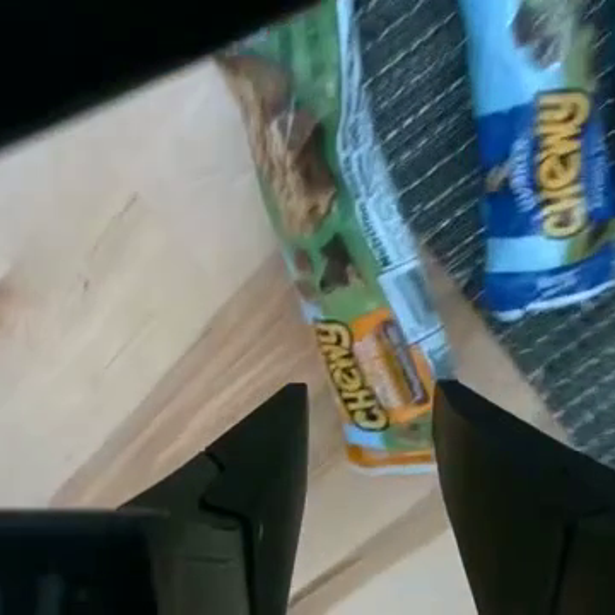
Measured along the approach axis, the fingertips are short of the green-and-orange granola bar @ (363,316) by 38 millimetres.
